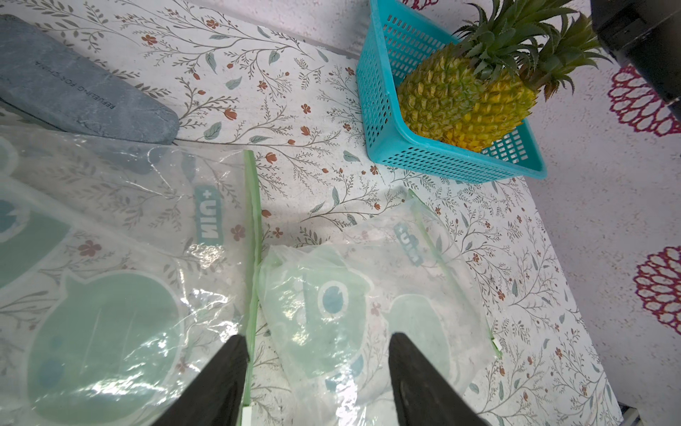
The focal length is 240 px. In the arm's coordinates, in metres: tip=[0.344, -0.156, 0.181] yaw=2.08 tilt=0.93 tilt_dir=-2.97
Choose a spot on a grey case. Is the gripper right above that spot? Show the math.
Grey case: at (73, 92)
Where the gripper would land: (255, 328)
Error right in the image ≈ -0.185 m
Error up in the image ≈ 0.187 m
Image right, in the arm's axes = (cos(yaw), sin(yaw)) = (cos(2.08), sin(2.08)) = (-0.487, 0.873)
Image up, in the arm's axes = (-sin(yaw), cos(yaw)) = (-0.873, -0.487)
Move = error right × image right + error up × image up = -0.185 × (-0.487, 0.873) + 0.187 × (-0.873, -0.487) = (-0.073, -0.253) m
Target = tip + move = (0.344, -0.156) + (-0.073, -0.253) = (0.271, -0.409) m
Length of the move = √((-0.073)² + (-0.253)²) = 0.263 m
Lined up (within 0.02 m)? 0.263 ≥ 0.02, so no
